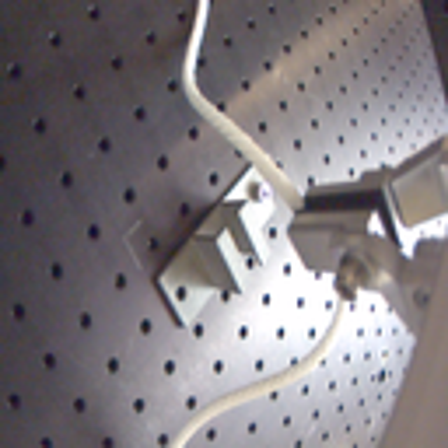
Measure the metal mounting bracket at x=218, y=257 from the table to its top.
2.9 cm
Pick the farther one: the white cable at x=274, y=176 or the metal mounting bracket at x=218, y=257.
the metal mounting bracket
